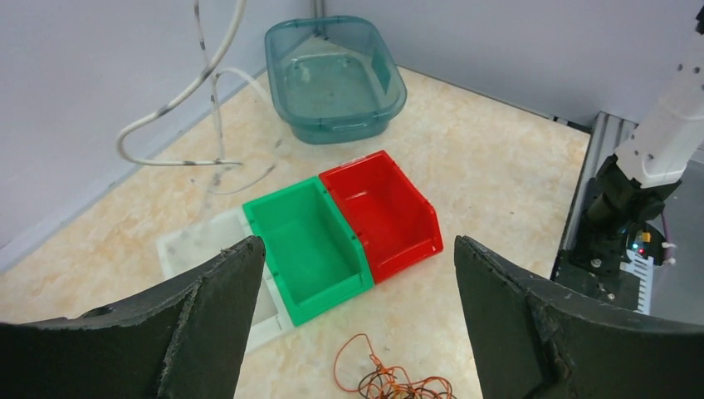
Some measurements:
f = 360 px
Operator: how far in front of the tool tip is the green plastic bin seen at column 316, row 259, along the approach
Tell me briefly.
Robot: 20.2 centimetres.
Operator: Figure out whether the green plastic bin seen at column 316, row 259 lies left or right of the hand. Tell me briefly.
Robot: The green plastic bin seen at column 316, row 259? left.
